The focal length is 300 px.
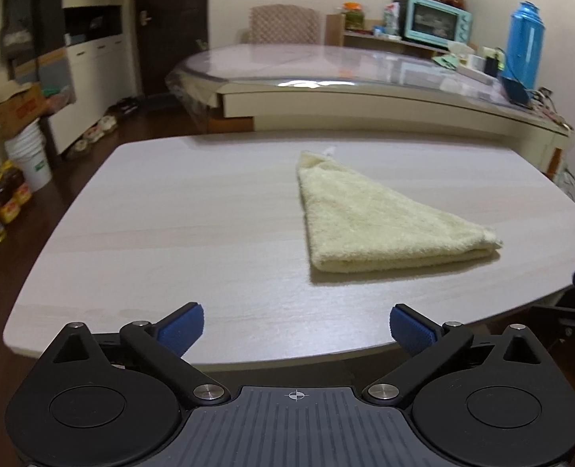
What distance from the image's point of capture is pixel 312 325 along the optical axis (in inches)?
7.80

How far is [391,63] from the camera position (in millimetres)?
693

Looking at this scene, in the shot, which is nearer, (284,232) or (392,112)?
(284,232)

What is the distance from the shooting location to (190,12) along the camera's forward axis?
2.362 metres

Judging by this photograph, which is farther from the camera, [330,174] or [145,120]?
[145,120]

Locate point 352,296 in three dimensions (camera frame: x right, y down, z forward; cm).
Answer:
(4.9, 4.8, 21.8)

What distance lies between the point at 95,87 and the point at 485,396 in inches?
116.97

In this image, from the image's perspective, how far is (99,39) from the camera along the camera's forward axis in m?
1.899

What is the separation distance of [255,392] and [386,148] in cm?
44.6

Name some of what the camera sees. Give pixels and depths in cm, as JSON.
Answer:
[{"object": "table", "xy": [175, 230], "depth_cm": 27.2}, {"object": "pale yellow towel", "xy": [379, 221], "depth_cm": 26.0}]

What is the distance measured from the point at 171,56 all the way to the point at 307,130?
3.080 m

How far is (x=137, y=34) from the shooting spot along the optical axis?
2.446 metres

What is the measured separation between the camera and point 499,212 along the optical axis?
0.315 m

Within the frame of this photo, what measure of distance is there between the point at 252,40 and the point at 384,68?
1.209 meters

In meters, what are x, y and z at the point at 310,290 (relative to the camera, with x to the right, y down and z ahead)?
(0.017, 0.043, 0.222)

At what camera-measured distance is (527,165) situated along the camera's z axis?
452 millimetres

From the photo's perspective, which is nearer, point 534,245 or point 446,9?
point 534,245

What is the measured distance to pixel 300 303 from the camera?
212 mm
